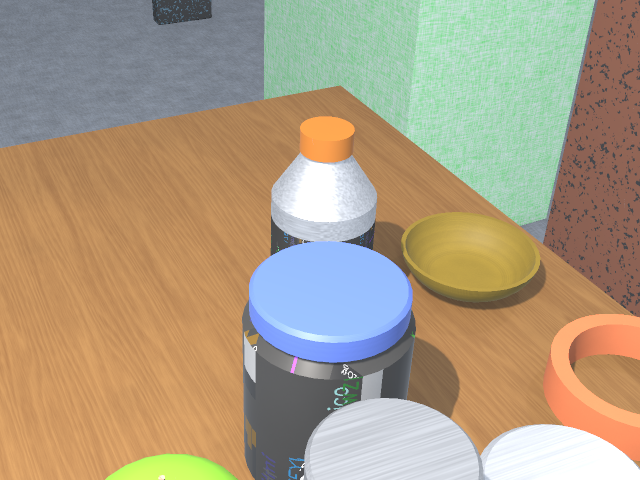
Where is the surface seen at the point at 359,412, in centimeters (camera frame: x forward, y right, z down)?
(34.2, 1.6, 6.9)

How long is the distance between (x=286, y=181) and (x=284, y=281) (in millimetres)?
102

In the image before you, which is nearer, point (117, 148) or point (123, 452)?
point (123, 452)

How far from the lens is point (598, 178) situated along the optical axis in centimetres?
103.5

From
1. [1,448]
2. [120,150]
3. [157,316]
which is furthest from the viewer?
[120,150]

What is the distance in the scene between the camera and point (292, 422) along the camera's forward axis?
38.2cm

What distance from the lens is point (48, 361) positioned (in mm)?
500

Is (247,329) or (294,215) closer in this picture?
(247,329)

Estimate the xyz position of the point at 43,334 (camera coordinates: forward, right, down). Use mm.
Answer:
(519, -169, 58)

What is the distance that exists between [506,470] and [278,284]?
0.458 ft

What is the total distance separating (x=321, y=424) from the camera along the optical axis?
13.21 inches

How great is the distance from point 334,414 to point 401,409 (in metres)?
0.028

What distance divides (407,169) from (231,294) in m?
0.220

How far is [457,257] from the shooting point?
59.8 cm

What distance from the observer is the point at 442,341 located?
528 millimetres

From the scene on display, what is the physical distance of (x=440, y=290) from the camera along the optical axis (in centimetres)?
54.2

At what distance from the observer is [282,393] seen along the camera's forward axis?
375mm
